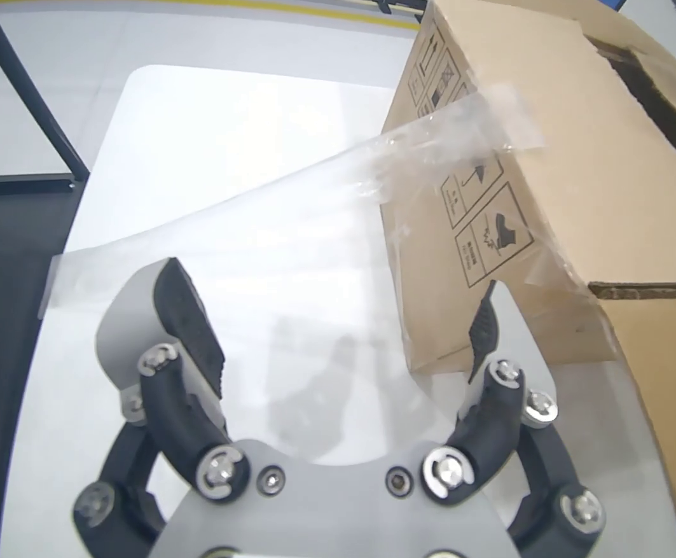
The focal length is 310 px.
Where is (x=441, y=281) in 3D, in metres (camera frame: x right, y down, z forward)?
(0.069, 0.002, 0.203)

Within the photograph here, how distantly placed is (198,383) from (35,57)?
6.543ft

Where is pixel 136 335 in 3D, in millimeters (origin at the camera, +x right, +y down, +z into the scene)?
(-57, 16, 84)

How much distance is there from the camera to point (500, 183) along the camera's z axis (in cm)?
14.6

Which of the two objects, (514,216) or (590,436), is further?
(590,436)

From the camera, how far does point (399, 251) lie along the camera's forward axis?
27.2 centimetres

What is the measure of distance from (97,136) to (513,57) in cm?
140.5

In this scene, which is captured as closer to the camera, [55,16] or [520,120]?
[520,120]

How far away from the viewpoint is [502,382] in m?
0.081

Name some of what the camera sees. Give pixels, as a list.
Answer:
- clear film (278, 231)

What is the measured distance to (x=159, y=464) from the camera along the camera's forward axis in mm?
190

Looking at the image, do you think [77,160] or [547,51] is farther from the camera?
[77,160]

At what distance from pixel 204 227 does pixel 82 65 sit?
165.8cm

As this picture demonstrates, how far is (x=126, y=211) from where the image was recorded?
258mm

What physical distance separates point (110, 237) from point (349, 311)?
210 millimetres

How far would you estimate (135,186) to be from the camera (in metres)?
0.271

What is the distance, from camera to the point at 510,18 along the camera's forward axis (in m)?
0.195

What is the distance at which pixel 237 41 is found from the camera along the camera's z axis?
4.903 feet
